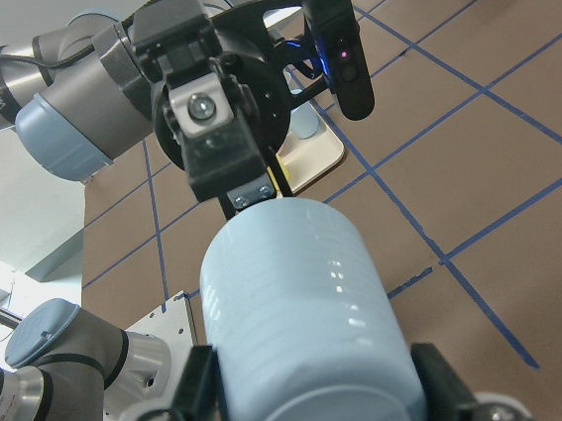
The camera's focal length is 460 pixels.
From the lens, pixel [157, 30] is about 8.4in away.
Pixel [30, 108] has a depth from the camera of 14.2in.
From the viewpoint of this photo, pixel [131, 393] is 29.9in away.
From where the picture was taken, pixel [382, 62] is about 39.7in away.
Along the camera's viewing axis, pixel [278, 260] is 6.1in out.
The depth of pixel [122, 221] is 48.0in.
